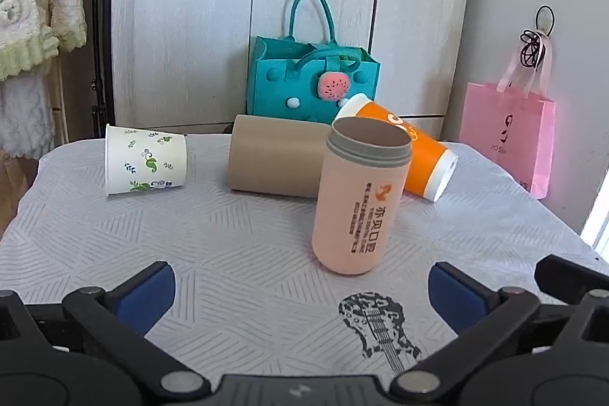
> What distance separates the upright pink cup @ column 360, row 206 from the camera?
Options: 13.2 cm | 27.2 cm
27.2 cm
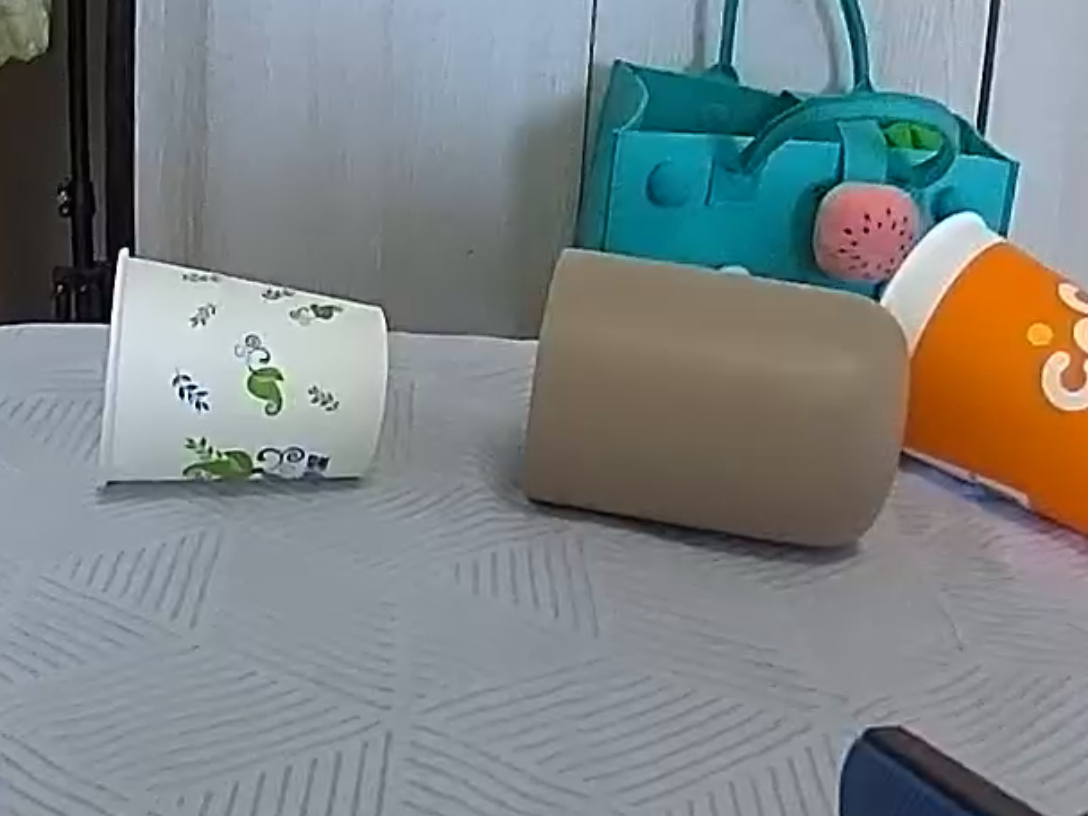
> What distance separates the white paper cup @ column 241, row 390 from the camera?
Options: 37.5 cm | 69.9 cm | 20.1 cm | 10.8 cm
37.5 cm
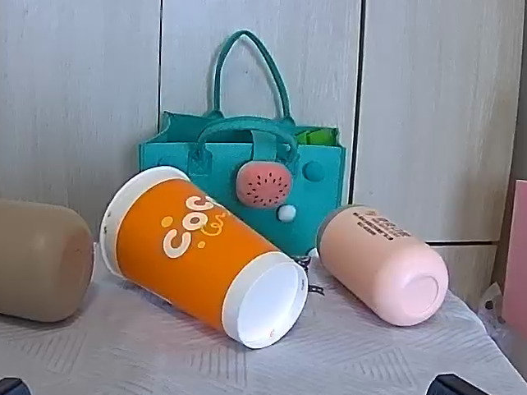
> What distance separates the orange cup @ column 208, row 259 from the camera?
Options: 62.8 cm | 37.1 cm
37.1 cm
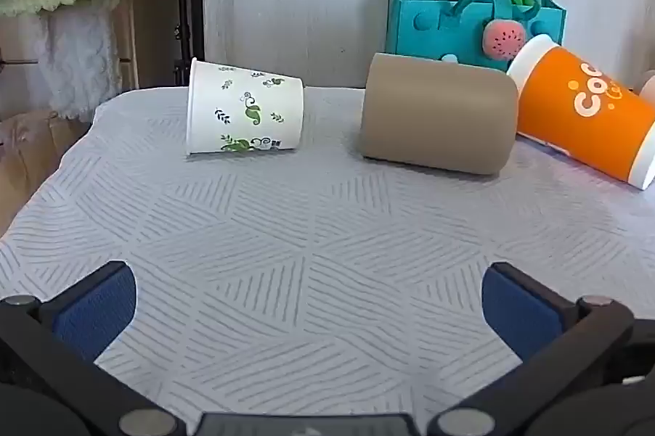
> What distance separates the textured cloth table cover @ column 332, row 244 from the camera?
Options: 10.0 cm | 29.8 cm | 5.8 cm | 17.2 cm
29.8 cm
